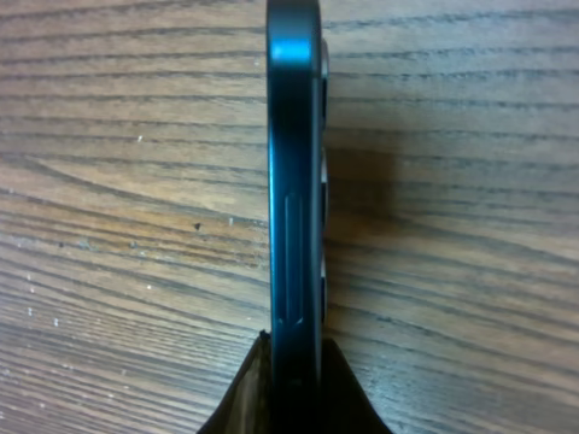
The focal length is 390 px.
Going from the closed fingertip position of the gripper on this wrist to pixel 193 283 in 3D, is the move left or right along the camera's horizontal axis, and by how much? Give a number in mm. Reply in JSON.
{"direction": "left", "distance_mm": 40}

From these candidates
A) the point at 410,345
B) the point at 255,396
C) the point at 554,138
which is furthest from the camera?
the point at 410,345

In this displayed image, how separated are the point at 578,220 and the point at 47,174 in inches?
7.37

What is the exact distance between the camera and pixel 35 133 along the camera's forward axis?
0.153 meters

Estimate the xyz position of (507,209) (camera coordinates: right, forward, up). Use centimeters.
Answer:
(6.8, 11.8, 0.2)

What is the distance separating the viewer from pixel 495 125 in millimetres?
115

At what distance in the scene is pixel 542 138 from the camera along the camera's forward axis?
0.369ft

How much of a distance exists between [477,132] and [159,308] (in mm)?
129

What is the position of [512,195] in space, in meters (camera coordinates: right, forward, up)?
(0.069, 0.117, 0.007)

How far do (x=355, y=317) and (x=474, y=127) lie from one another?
7.4 centimetres

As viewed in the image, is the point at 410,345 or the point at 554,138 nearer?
the point at 554,138

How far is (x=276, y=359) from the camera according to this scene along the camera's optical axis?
6.8 centimetres

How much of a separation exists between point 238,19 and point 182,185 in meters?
0.059

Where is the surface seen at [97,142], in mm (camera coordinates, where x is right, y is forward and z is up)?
(-71, 148, 28)

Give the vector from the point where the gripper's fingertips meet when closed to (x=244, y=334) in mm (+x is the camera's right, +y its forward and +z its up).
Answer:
(-21, 53, -10)

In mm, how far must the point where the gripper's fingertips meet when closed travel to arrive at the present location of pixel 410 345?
55

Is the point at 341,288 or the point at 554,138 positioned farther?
the point at 341,288

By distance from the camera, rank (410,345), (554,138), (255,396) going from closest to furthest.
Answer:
(255,396) < (554,138) < (410,345)

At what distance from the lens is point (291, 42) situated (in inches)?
2.35

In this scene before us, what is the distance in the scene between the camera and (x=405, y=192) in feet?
0.409

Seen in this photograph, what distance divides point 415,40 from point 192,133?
0.079 meters

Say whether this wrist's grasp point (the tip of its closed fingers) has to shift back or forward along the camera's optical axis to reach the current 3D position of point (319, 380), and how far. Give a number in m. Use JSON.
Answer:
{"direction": "back", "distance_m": 0.026}

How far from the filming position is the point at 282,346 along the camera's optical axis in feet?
0.221

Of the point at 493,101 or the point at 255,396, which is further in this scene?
the point at 493,101

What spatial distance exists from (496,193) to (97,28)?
14.6 cm

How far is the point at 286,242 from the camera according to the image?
0.212ft

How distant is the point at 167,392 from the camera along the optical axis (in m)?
0.161
